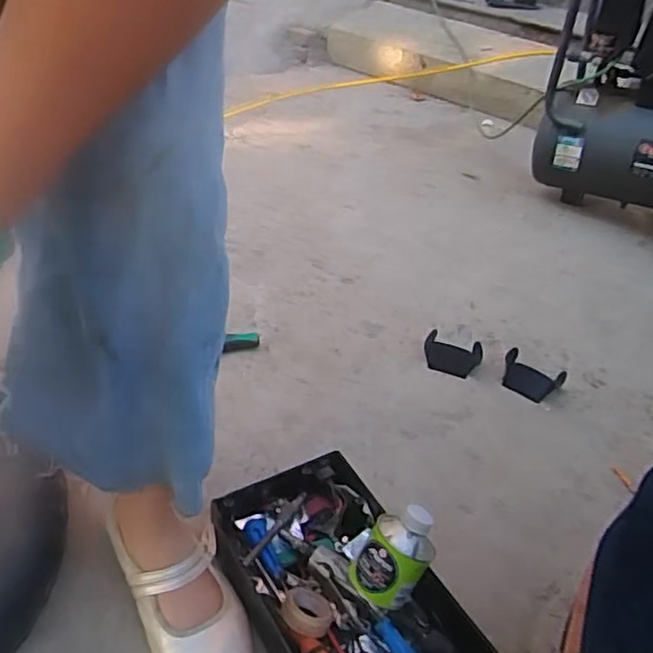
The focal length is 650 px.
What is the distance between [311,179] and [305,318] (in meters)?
0.53

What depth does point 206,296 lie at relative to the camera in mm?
440

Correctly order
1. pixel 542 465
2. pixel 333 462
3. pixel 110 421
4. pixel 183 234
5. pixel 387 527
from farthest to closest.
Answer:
pixel 542 465
pixel 333 462
pixel 387 527
pixel 110 421
pixel 183 234

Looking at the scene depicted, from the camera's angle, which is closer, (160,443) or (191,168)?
(191,168)

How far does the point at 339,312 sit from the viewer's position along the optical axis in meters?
1.12

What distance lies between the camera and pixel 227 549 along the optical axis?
67.5 centimetres

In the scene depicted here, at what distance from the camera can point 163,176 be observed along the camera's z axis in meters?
0.37

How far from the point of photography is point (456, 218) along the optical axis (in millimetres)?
1418

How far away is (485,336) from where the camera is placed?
111.0cm

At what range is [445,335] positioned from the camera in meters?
1.12

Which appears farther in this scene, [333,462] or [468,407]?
[468,407]

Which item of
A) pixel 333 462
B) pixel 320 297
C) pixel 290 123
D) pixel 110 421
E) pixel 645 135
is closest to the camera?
pixel 110 421

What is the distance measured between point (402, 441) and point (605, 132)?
0.81 m

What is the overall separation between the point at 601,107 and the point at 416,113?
0.65m

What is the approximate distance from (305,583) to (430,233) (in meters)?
0.85

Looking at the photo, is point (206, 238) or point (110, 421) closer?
point (206, 238)

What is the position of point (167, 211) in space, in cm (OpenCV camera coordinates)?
(-9.6, -6.9, 38.4)

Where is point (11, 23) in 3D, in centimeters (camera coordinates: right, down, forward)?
(-15.4, -14.8, 30.7)

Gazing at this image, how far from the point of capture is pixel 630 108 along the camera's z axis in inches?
50.13

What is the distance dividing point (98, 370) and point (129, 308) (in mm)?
73

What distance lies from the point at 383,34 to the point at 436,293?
1.27 metres

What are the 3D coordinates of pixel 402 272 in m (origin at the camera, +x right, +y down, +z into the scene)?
(0.142, -0.103, 1.256)

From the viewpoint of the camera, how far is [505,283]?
1.26m
